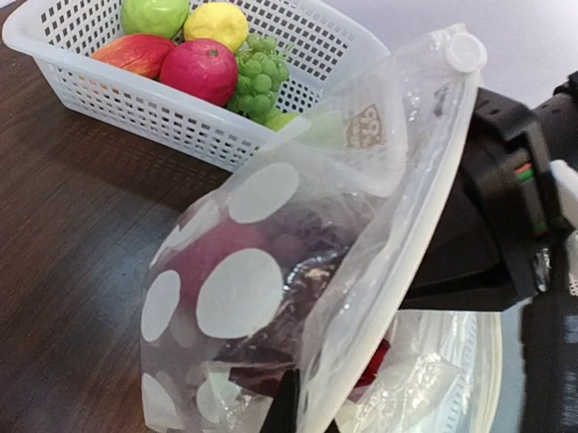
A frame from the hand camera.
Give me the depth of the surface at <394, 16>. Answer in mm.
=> 451 millimeters
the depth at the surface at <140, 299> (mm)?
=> 204 millimeters
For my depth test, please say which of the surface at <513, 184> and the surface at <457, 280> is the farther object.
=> the surface at <457, 280>
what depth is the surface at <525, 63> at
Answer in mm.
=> 401 millimeters
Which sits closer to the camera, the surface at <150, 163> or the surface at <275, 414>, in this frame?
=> the surface at <275, 414>
